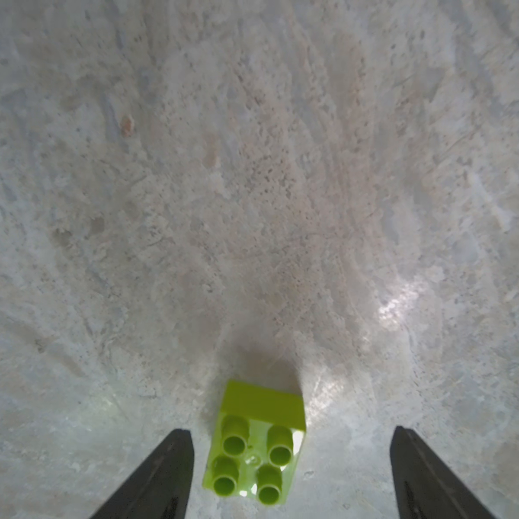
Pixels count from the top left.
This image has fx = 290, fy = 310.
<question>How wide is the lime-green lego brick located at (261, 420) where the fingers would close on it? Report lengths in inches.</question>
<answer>1.3 in.</answer>
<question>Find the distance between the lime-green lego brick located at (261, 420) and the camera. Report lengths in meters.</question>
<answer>0.110 m.</answer>
